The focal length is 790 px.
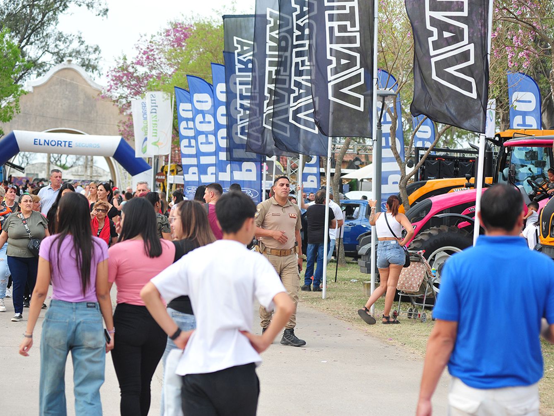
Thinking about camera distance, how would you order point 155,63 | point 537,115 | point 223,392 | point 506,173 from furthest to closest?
point 155,63, point 537,115, point 506,173, point 223,392

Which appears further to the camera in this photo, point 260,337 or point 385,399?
point 385,399

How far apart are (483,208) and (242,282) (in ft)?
3.65

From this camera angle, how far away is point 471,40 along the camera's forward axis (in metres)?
9.43

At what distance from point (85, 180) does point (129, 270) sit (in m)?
64.5

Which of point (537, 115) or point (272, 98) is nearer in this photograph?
point (272, 98)

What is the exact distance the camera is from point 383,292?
11215mm

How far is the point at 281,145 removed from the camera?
1372cm

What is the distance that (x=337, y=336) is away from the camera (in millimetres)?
10210

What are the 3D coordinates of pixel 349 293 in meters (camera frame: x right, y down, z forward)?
(1.36, 1.60, 14.74)

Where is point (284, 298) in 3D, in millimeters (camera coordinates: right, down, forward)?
(32, 402, 3506)

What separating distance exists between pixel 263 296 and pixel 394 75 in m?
18.5

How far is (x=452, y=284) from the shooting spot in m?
3.41

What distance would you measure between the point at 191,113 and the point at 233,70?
5.86 m

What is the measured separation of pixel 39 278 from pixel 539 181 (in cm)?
1051

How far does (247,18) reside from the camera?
18.0 meters

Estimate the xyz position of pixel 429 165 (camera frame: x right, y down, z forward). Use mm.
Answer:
(4134, -1165, 21533)

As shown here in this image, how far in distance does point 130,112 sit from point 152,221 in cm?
4361

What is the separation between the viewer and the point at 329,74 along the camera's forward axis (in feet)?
39.1

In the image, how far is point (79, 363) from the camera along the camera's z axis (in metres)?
4.81

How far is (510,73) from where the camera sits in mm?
17933

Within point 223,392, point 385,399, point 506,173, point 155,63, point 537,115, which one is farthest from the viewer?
point 155,63

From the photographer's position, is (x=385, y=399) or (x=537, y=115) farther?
(x=537, y=115)
